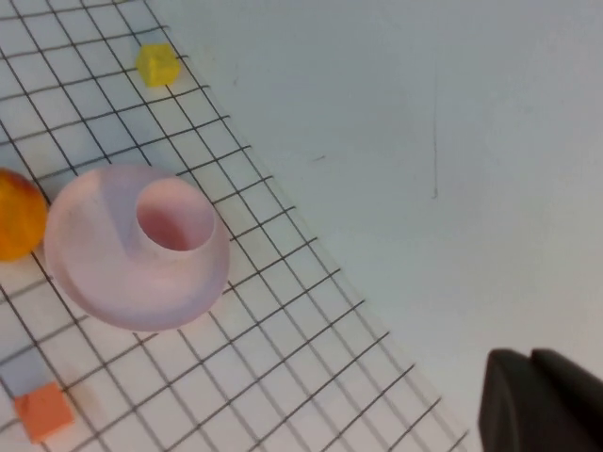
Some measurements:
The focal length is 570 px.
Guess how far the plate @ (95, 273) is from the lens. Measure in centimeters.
56.7 cm
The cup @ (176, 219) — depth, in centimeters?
61.4 cm
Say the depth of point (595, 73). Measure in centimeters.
38.9 cm
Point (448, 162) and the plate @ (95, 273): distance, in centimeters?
35.5 cm
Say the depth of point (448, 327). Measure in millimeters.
593 mm
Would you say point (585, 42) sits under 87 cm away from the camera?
Yes
